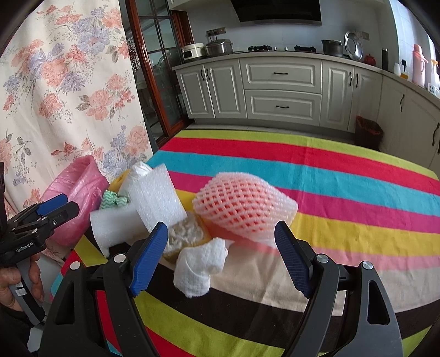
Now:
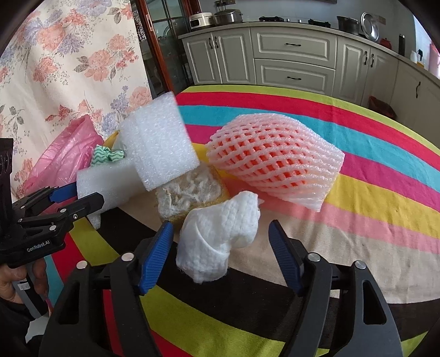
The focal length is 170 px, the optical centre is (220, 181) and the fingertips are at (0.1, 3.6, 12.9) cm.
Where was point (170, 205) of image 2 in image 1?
[168, 244]
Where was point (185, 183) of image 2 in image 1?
[178, 228]
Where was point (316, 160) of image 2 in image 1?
[271, 212]
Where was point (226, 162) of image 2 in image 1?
[207, 214]
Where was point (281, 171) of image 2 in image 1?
[244, 222]
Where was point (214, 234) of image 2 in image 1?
[196, 265]
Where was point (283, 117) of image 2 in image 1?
[249, 177]
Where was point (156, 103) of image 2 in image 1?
[153, 172]
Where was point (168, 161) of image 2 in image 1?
[165, 215]
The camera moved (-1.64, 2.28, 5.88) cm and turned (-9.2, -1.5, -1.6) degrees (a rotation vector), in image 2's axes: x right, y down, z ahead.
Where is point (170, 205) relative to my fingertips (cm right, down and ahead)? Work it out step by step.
Match in image 1: (168, 244)
Lens distortion: small
Without the rotation = (168, 244) rotated by (9.2, 1.5, 1.6) degrees = (174, 213)
Disparity in y = 213 - 205 = 8 px, too small to triangulate
Depth by eye: about 13.9 cm
Right of the camera = (x - centre x) * depth / focal length = (170 - 220) * 13.9 / 170 = -4.1 cm
Down from the camera = (y - centre y) * depth / focal length = (205 - 181) * 13.9 / 170 = 2.0 cm
From the fingertips = (right, down, depth) - fingertips = (-4.1, 2.0, 13.9) - (0.1, 3.6, 12.9) = (-4.2, -1.6, 1.0) cm
If I closed now, would that point be between the fingertips? maybe
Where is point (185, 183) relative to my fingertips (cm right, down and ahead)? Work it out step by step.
Match in image 1: (178, 228)
Lens distortion: too large to triangulate
Depth by eye: about 15.1 cm
Right of the camera = (x - centre x) * depth / focal length = (185 - 220) * 15.1 / 170 = -3.1 cm
Down from the camera = (y - centre y) * depth / focal length = (183 - 181) * 15.1 / 170 = 0.2 cm
From the fingertips = (right, down, depth) - fingertips = (-3.1, 0.2, 15.1) - (0.1, 3.6, 12.9) = (-3.2, -3.4, 2.2) cm
If I closed now, would that point be between the fingertips? no
